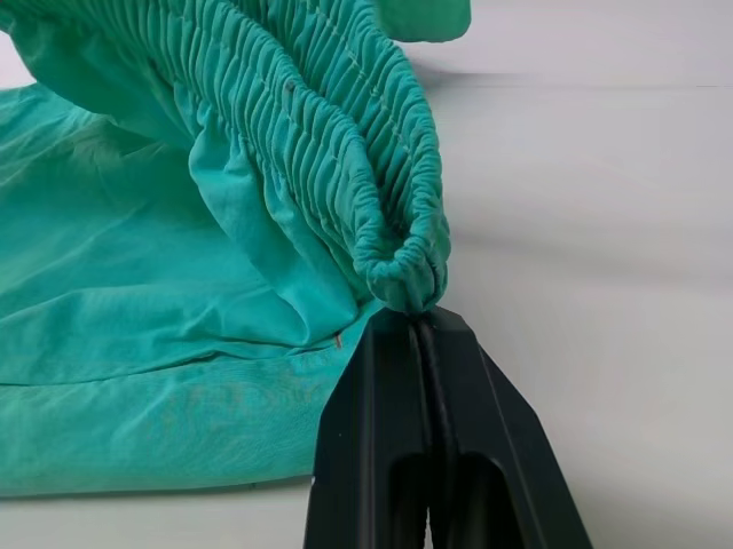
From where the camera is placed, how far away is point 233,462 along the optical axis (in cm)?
11.0

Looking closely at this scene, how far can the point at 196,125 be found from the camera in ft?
0.510

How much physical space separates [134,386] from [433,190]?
101 millimetres

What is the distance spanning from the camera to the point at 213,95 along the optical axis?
0.134 m

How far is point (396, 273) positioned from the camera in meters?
0.076

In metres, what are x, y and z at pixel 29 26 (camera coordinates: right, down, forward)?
(-0.124, -0.094, 0.166)

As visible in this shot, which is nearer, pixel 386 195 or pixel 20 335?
pixel 386 195

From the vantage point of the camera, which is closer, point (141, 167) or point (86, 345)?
point (86, 345)

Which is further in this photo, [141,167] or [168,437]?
[141,167]

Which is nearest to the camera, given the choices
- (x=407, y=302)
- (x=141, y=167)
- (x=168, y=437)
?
(x=407, y=302)

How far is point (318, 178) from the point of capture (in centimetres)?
10.0

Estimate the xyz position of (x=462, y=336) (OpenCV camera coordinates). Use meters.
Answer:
(0.016, 0.010, 0.074)

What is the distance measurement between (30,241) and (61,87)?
67mm

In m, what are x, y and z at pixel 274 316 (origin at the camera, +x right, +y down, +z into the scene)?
(-0.025, 0.011, 0.128)

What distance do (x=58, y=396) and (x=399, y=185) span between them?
118 mm

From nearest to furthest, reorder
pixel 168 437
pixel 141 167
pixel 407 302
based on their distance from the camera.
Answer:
pixel 407 302, pixel 168 437, pixel 141 167

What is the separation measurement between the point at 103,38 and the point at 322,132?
0.119 meters

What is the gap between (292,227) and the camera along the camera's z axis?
12.0 cm

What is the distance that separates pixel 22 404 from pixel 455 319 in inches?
5.18

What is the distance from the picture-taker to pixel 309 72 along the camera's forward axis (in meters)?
0.109

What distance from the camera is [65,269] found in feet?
0.566

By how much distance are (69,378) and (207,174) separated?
0.076 m

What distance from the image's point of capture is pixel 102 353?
0.138 meters
